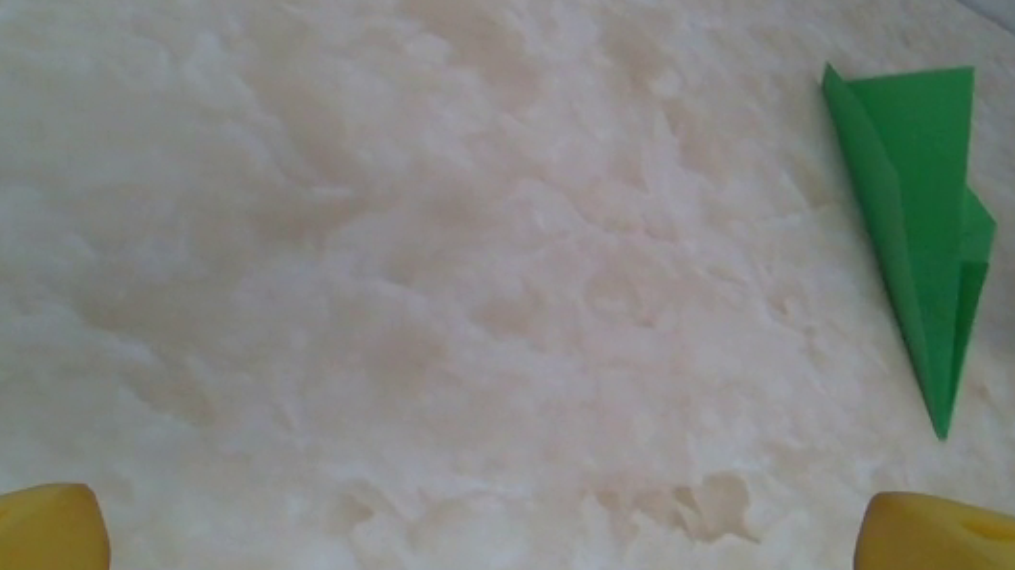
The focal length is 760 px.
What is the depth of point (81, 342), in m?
0.21
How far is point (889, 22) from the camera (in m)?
0.53
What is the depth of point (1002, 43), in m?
0.62
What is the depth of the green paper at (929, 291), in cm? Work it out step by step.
True size ≈ 18.7 cm
Edges: (896, 75), (949, 422)
Size in pixels = sqrt((949 - 896)^2 + (422 - 75)^2) = 351 px
Distance from the camera = focal length * true size / size in pixels = 760 * 18.7 / 351 = 40.5 cm
